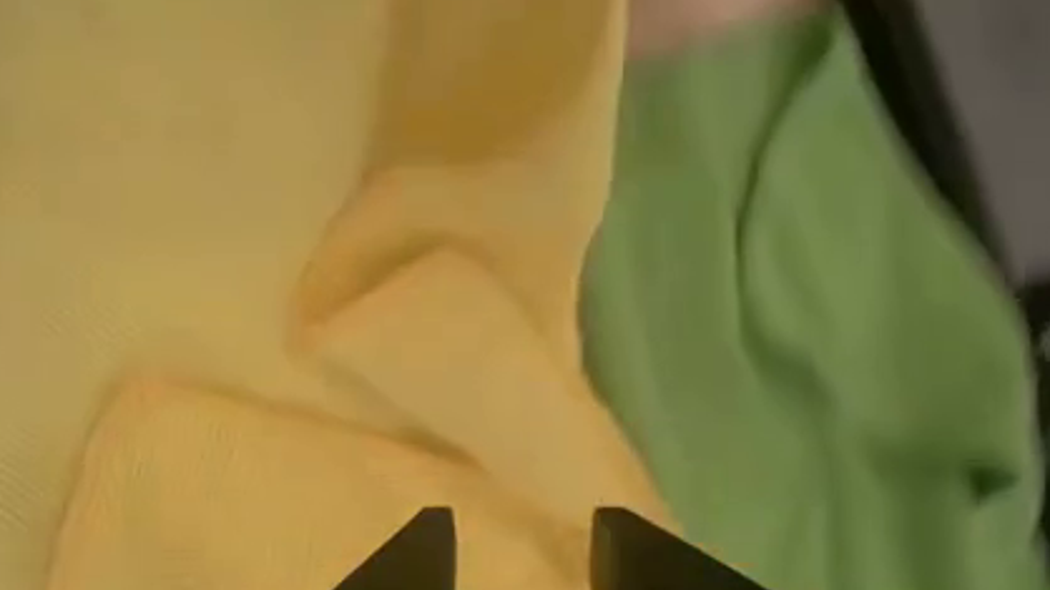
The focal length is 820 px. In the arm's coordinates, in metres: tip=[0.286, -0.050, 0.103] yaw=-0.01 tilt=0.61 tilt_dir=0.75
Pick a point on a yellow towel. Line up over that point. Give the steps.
Yellow towel: at (217, 483)
Where the gripper would land: (287, 485)
Gap right in the picture ≈ -0.017 m
Gap up in the picture ≈ 0.001 m
Picture right, in the arm's axes = (cos(yaw), sin(yaw)) = (cos(-0.01), sin(-0.01)) = (1.000, -0.010)
Picture up, in the arm's axes = (-sin(yaw), cos(yaw)) = (0.010, 1.000)
Move = gap right * picture right + gap up * picture up = -0.017 * (1.000, -0.010) + 0.001 * (0.010, 1.000) = (-0.017, 0.001) m
Target = tip + move = (0.286, -0.050) + (-0.017, 0.001) = (0.269, -0.049) m
Length of the move = sqrt((-0.017)^2 + 0.001^2) = 0.017 m
Lined up to begin with (within 0.02 m)? 0.017 < 0.02, so yes
